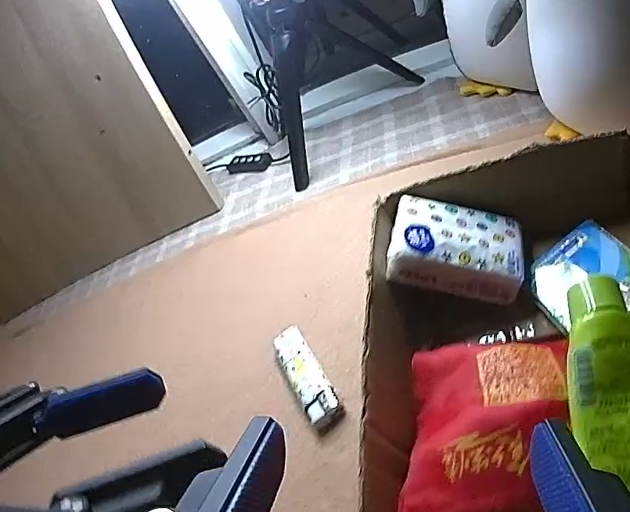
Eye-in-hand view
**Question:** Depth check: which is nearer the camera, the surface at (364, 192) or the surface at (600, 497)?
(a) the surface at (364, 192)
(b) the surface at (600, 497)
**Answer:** (b) the surface at (600, 497)

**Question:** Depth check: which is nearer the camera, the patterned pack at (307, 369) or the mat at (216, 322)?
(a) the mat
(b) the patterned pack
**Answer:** (b) the patterned pack

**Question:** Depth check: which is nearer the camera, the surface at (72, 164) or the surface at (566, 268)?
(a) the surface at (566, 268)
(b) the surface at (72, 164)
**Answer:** (a) the surface at (566, 268)

